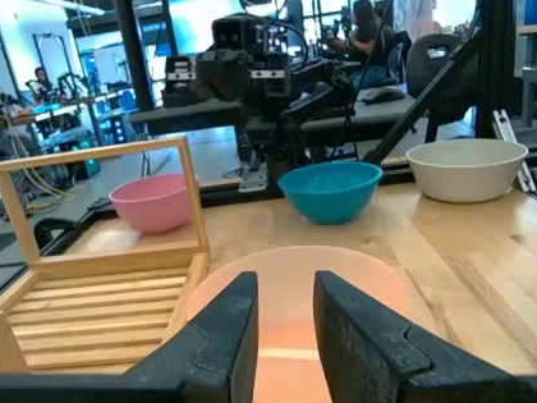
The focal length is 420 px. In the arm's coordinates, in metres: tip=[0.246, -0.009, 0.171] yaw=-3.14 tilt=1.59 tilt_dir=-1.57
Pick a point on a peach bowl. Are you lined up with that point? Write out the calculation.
Peach bowl: at (302, 325)
Where the gripper would land if lowered vertically: below the picture
Gap right in the picture ≈ 0.011 m
Gap up in the picture ≈ 0.239 m
Picture right, in the arm's axes = (cos(yaw), sin(yaw)) = (cos(-3.14), sin(-3.14)) = (-1.000, -0.002)
Picture up, in the arm's axes = (-sin(yaw), cos(yaw)) = (0.002, -1.000)
Move = gap right × picture right + gap up × picture up = 0.011 × (-1.000, -0.002) + 0.239 × (0.002, -1.000) = (-0.011, -0.239) m
Goal = tip + move = (0.246, -0.009) + (-0.011, -0.239) = (0.235, -0.248) m
Length of the move = √((-0.011)² + (-0.239)²) = 0.239 m
Lined up (within 0.02 m)? 0.239 ≥ 0.02, so no
